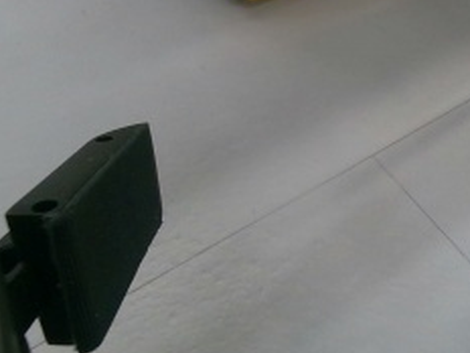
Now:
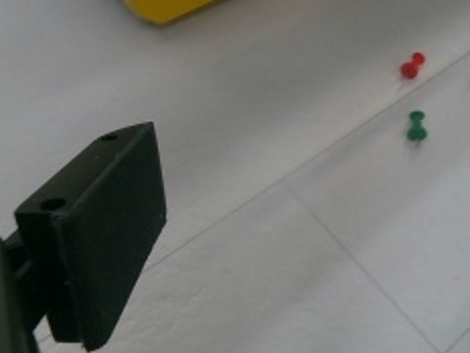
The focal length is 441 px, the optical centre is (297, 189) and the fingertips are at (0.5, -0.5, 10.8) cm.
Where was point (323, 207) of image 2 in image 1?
[416, 185]
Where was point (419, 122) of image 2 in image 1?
out of view
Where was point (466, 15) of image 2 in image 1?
out of view
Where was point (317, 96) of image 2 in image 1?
[406, 78]
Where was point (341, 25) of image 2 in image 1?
[428, 14]
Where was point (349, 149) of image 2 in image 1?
[440, 130]
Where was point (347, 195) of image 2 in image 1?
[440, 175]
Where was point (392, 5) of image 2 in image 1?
out of view
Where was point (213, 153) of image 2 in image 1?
[300, 127]
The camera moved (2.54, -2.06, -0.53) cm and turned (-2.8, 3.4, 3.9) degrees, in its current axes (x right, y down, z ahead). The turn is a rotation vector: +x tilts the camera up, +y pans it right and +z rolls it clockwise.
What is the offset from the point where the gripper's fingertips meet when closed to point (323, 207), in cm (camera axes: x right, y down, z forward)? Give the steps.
Match in image 1: (416, 185)
Lens distortion: small
Corrected for the turn = (416, 185) rotated by (2.8, -3.4, -3.9) degrees = (387, 157)
Shift in x = 387 − 323 = 64 px
Pixels from centre = 387 − 297 = 90 px
Depth = (focal length × move right − pixels from centre × move ahead) ÷ shift = (441 × 2.54 − 90 × (-0.53)) ÷ 64 = (1120.14 − (-47.7)) ÷ 64 = 1167.84 ÷ 64 = 18.2 cm
Right of the camera = (x − centre x) × depth ÷ focal length = (323 − 297) × 18.2 ÷ 441 = 1.1 cm
Down from the camera = (y − centre y) × depth ÷ focal length = (207 − 189) × 18.2 ÷ 441 = 0.7 cm
From the fingertips = (right, down, depth) − fingertips = (1.1, 0.7, 18.2) − (0.5, -0.5, 10.8) = (0.6, 1.2, 7.4) cm
Between the fingers? no
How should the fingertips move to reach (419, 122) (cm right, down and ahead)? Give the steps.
Match in image 1: out of view, so can't triangulate
Depth by eye ≈ 20.3 cm
Right of the camera = (x − centre x) × depth ÷ focal length = (419 − 297) × 20.3 ÷ 441 = 5.6 cm
Down from the camera = (y − centre y) × depth ÷ focal length = (122 − 189) × 20.3 ÷ 441 = -3.1 cm
From the fingertips = (right, down, depth) − fingertips = (5.6, -3.1, 20.3) − (0.5, -0.5, 10.8) = (5.1, -2.6, 9.5) cm
Between the fingers? no
